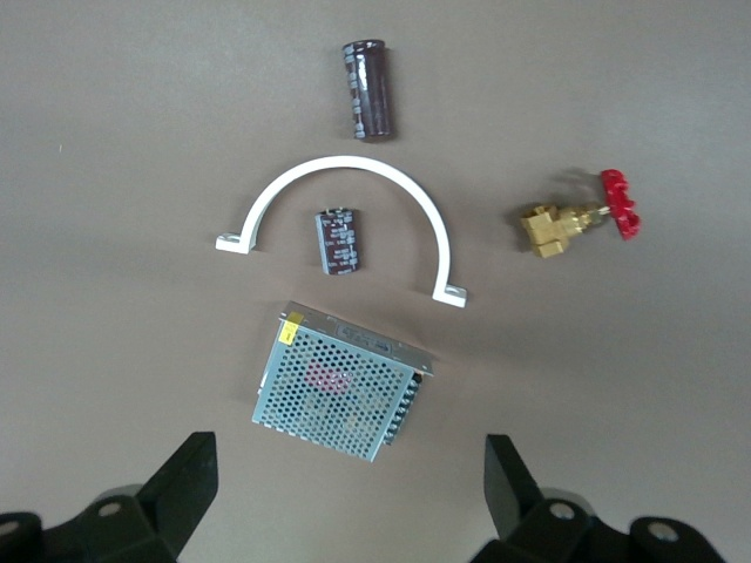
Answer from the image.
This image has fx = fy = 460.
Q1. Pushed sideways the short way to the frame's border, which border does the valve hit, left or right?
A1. Right.

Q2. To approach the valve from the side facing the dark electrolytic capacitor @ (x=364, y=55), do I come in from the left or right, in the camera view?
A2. Left.

